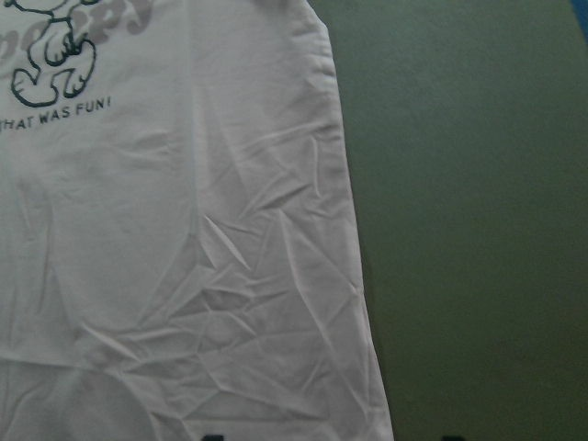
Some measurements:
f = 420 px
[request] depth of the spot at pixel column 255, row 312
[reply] about 281 mm
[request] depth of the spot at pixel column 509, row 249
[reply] about 256 mm
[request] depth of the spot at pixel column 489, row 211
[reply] about 264 mm
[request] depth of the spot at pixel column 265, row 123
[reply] about 312 mm
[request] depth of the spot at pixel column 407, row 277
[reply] about 266 mm
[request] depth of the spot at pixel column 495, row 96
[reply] about 280 mm
